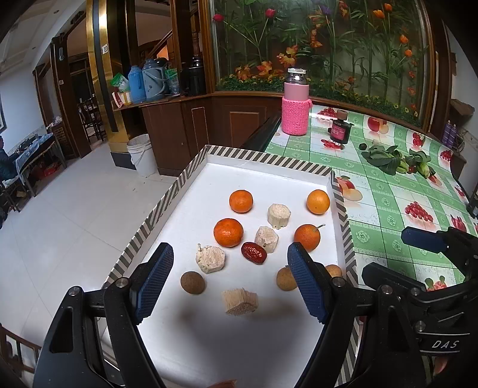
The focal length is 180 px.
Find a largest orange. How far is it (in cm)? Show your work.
Pixel: (228, 229)
Endpoints: (213, 232), (243, 232)
Size in the image = 243 - 213 = 30 px
Real size ≈ 3.1 cm
Distance from the camera = focal length · real size / size in the image = 180 · 3.1 / 30 = 18.6 cm
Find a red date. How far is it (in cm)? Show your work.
Pixel: (251, 251)
Endpoints: (249, 260), (258, 244)
Size in the image = √((258 - 249)² + (260 - 244)²) = 18 px
Real size ≈ 1.9 cm
Distance from the camera = focal length · real size / size in the image = 180 · 1.9 / 18 = 19.0 cm
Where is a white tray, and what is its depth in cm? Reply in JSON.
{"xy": [196, 345], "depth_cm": 12.0}
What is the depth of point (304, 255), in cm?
9.5
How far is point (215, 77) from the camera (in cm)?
119.9
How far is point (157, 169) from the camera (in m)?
1.794
